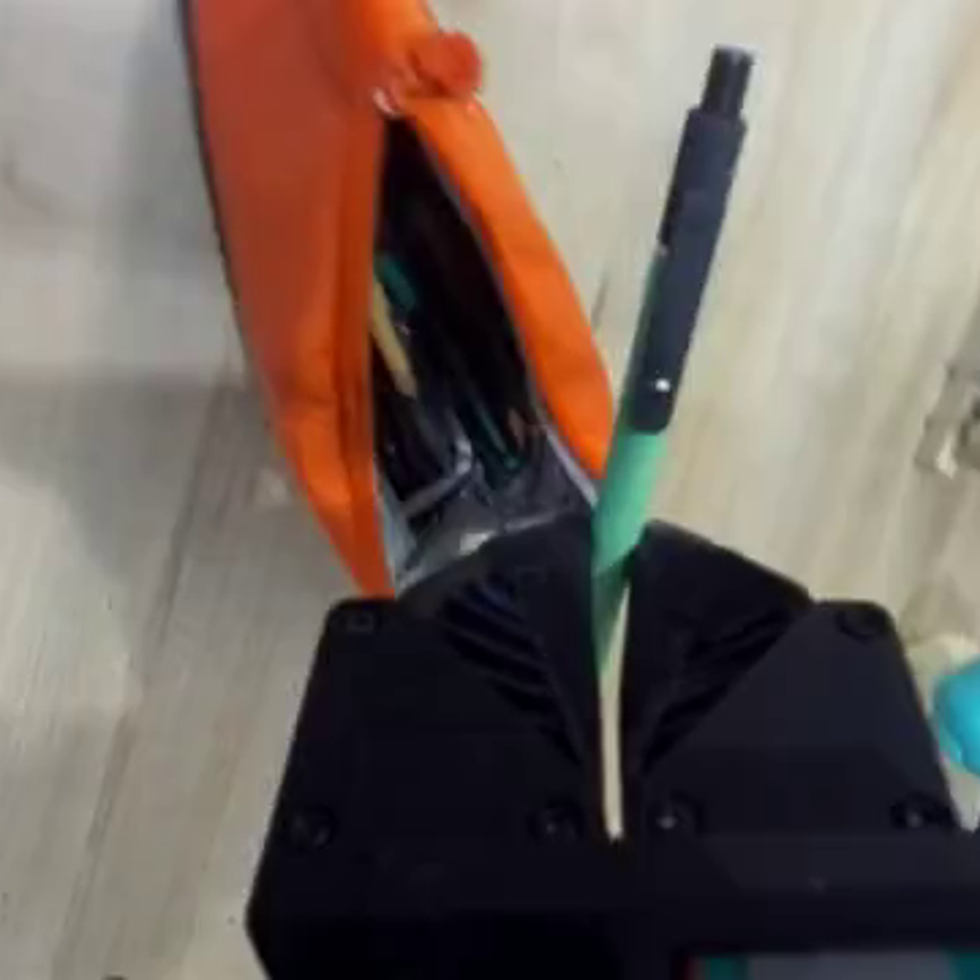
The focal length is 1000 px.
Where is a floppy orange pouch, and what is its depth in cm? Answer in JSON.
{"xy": [423, 363], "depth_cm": 35.1}
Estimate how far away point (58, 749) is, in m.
0.354
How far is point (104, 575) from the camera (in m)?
0.350
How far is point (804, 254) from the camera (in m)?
0.447
